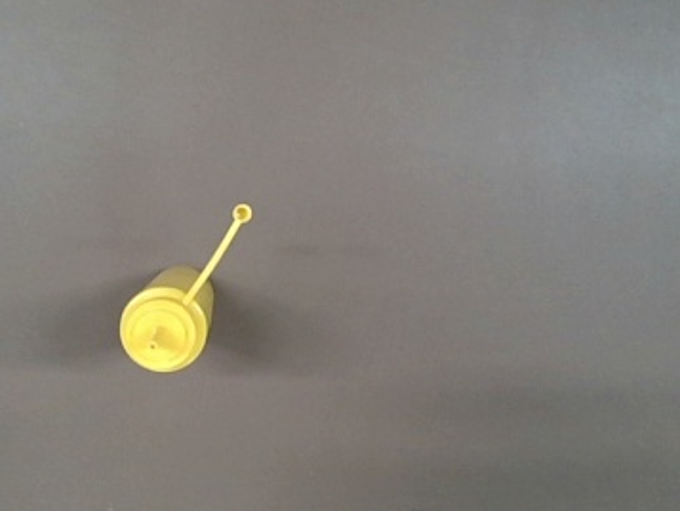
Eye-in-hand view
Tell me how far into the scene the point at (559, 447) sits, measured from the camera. around 58.1 cm
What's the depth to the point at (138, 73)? around 51.4 cm
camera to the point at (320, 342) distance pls around 54.8 cm
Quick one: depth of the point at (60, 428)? around 52.6 cm
